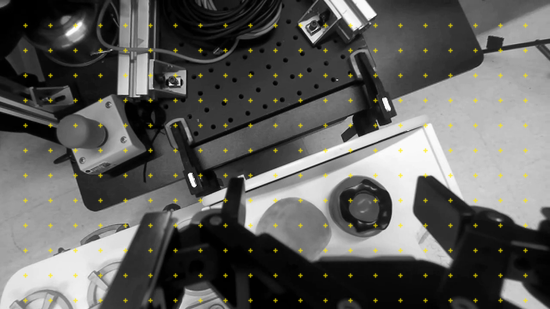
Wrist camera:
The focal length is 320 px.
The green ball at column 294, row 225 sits 26.8 centimetres from the camera.
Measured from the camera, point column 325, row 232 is 27.8 centimetres away.
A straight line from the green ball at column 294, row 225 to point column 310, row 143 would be 87.1 centimetres long.
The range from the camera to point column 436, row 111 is 118.7 centimetres.
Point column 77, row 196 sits 116.2 centimetres from the camera.
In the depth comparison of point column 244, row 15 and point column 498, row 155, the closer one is point column 244, row 15.
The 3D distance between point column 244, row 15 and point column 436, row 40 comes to 27.6 centimetres.
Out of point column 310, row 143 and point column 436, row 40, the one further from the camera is point column 310, row 143.
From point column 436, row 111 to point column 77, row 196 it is 137.0 centimetres.
